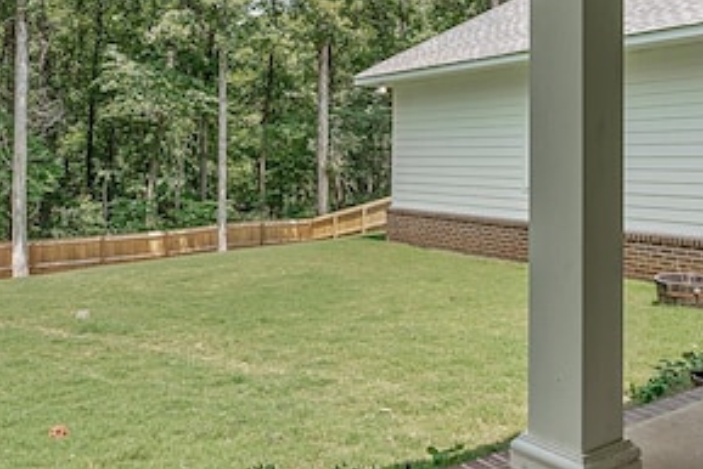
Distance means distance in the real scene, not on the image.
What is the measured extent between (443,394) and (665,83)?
5728mm

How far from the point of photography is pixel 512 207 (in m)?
10.2

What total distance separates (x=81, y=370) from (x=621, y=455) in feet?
13.4

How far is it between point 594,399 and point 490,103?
848 cm

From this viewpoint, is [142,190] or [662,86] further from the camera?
[142,190]

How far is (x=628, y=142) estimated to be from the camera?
861 centimetres

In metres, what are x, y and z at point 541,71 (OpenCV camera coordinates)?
(0.72, -0.63, 2.56)

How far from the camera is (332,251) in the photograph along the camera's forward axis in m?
11.9

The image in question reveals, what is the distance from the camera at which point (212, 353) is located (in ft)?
18.8

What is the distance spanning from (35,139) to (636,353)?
14311 millimetres

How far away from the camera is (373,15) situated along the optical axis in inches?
710

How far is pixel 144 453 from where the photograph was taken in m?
3.77

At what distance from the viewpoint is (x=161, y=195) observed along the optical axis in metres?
17.7

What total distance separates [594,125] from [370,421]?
2318 mm

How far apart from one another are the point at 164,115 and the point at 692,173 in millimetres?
11682

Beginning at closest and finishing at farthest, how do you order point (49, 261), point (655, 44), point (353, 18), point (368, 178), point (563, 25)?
point (563, 25) → point (655, 44) → point (49, 261) → point (353, 18) → point (368, 178)

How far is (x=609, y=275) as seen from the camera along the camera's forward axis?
255 cm

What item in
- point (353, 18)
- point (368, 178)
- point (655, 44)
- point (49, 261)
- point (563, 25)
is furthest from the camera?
point (368, 178)

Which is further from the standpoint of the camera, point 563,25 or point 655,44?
point 655,44

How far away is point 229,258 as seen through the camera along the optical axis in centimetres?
1161

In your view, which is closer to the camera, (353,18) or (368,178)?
(353,18)

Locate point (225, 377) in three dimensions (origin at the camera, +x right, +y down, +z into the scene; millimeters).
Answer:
(-899, 995, 5069)

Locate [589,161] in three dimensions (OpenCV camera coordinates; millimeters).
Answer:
(860, -271, 2463)
